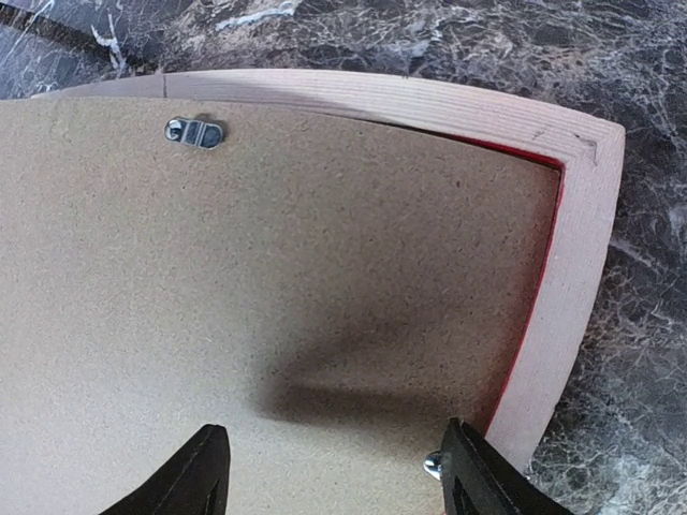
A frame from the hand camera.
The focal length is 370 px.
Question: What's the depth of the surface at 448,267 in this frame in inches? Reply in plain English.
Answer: Estimated at 3.9 inches.

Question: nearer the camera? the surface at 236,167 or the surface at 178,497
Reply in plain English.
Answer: It looks like the surface at 178,497 is nearer.

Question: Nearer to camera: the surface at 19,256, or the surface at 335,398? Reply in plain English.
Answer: That's the surface at 335,398.

